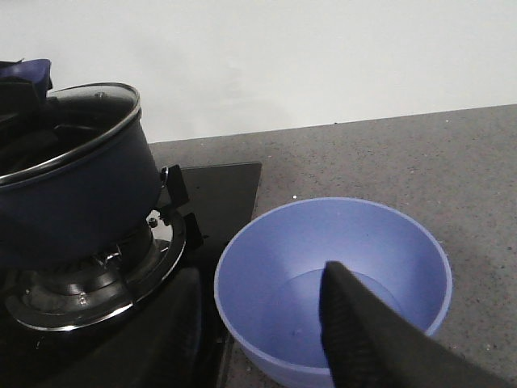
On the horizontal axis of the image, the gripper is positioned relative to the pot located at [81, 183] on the right.
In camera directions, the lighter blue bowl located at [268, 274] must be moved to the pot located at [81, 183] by 0.14 m left, 0.07 m up and 0.03 m back.
